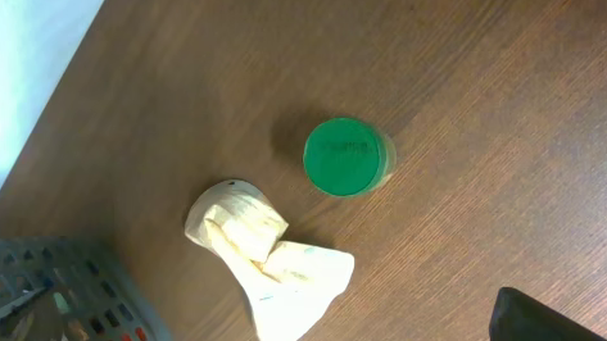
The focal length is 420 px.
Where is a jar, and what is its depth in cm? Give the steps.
Position in the image: (347, 158)
Endpoints: (349, 118), (349, 196)
Size in pixels = 196 - 118 = 78 px
Physical size ≈ 6.4 cm
Depth = focal length × physical size / size in pixels = 420 × 6.4 / 78 = 34.5 cm
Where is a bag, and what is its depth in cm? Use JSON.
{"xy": [273, 273], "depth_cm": 39.8}
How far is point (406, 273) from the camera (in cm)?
40.5
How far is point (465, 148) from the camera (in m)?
0.383
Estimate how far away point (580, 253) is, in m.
0.347
